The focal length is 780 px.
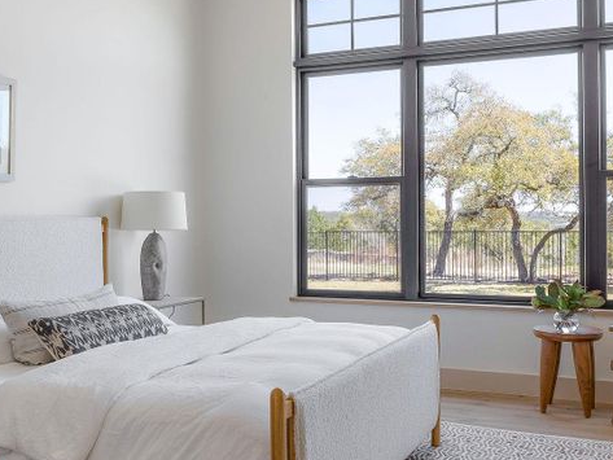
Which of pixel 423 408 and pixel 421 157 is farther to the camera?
pixel 421 157

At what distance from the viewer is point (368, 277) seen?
572 cm

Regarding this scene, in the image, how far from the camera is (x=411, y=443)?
3514 mm

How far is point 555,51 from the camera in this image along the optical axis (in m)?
5.25

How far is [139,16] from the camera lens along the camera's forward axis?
17.1 ft

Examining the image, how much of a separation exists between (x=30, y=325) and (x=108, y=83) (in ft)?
6.78

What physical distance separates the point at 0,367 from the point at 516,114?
366 centimetres

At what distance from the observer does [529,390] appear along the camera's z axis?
5.20 m

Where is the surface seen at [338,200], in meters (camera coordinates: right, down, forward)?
(0.23, -0.22, 5.82)

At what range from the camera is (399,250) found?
221 inches

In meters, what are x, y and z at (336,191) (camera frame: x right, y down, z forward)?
(0.21, -0.29, 5.83)

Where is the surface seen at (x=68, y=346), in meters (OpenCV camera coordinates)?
(-0.98, 0.48, 3.16)

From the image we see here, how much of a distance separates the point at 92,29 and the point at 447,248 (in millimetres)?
2779

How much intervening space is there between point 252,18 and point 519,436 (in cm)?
350

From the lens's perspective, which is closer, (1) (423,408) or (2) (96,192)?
(1) (423,408)

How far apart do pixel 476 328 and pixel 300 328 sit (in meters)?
1.89

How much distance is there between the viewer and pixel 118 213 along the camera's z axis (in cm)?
498

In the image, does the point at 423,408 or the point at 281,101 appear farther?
the point at 281,101

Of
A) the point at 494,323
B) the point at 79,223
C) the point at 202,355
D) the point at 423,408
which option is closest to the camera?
the point at 202,355

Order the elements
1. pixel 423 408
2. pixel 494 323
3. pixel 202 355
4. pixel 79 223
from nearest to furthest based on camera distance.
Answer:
pixel 202 355, pixel 423 408, pixel 79 223, pixel 494 323

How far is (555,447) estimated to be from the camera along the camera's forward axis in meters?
4.04

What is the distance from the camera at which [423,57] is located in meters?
5.53

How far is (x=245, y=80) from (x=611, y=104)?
2531 millimetres
